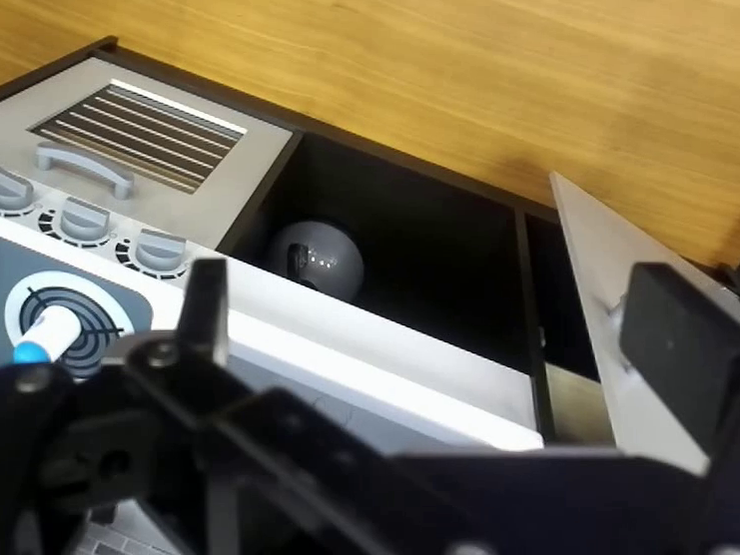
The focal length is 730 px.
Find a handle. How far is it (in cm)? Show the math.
Position in the image: (50, 152)
Opposite edges: (37, 149), (132, 186)
Size in the image = √((132 - 37)² + (186 - 149)²) = 102 px
True size ≈ 10.0 cm
Depth = focal length × true size / size in the image = 730 × 10.0 / 102 = 71.6 cm
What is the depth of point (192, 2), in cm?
100.3
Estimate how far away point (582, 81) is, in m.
0.919
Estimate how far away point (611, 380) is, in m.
0.538
